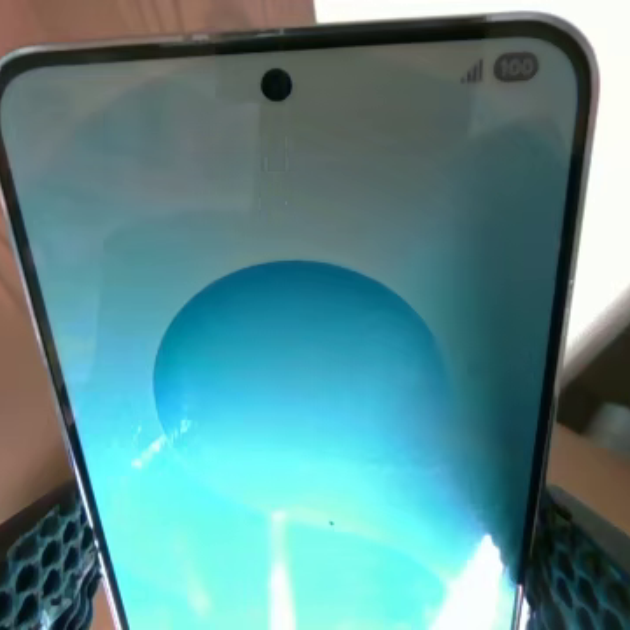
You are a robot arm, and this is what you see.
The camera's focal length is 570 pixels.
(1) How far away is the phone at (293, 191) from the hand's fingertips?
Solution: About 5.5 centimeters.
